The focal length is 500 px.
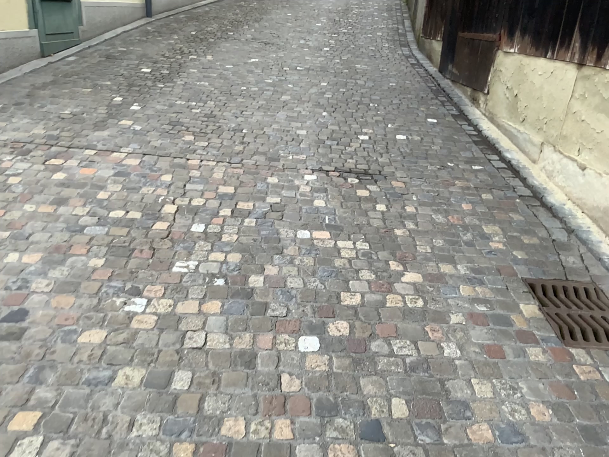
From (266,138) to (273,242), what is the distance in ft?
5.19

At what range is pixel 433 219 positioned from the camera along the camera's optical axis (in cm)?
312

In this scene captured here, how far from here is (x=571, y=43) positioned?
3582mm

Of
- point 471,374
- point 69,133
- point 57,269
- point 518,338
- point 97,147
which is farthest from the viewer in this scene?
point 69,133

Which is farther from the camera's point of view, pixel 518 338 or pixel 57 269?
pixel 57 269

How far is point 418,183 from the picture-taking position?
359 centimetres

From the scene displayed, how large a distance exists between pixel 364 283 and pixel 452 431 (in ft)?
2.89

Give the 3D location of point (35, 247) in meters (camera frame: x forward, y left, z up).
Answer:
(2.57, 1.34, -0.10)

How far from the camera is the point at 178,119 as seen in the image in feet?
14.5

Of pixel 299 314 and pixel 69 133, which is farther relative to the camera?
pixel 69 133

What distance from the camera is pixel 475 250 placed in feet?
9.29

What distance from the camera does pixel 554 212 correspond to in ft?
11.1

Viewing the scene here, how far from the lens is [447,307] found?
7.73 ft

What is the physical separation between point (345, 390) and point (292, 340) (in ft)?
1.06

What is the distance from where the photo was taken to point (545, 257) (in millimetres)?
2852

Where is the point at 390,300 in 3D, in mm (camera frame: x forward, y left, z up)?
(2375, -426, -334)

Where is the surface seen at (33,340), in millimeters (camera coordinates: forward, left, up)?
(1993, 1050, -440)

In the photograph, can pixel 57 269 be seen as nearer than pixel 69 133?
Yes

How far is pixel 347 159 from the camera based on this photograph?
387 centimetres

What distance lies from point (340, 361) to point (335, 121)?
3.02 meters

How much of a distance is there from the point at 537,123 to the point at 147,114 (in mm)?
3292

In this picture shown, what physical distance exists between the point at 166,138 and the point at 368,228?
6.23 feet

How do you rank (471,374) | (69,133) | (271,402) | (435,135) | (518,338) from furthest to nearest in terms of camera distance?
(435,135), (69,133), (518,338), (471,374), (271,402)
